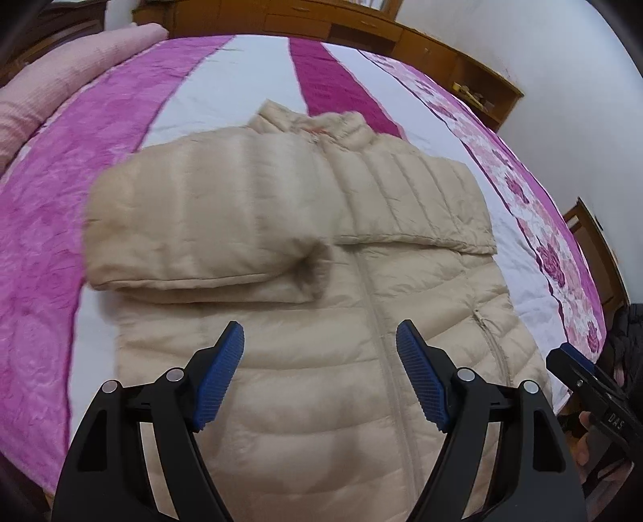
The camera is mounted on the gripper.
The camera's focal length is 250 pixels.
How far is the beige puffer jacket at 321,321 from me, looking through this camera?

0.188 m

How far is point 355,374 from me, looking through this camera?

0.168 m

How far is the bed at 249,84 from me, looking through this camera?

0.425 m

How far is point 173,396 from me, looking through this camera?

0.058 m

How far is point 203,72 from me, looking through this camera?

0.446 m

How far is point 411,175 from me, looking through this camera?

0.288 m

